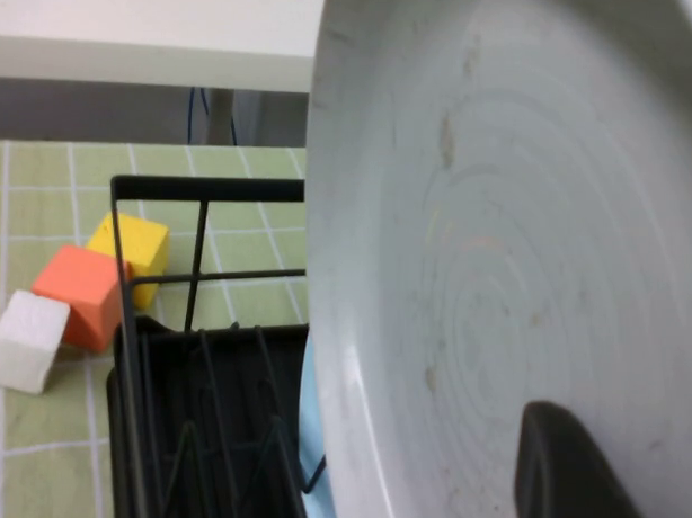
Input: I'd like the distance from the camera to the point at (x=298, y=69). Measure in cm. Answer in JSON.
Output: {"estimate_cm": 58.1}
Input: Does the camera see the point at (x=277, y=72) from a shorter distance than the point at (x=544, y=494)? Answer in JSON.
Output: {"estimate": false}
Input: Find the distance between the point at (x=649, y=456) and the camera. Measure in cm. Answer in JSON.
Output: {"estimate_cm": 9.8}
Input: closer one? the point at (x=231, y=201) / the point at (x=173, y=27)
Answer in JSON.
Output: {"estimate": "point at (x=231, y=201)"}
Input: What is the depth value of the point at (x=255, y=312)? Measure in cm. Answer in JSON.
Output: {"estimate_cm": 37.6}
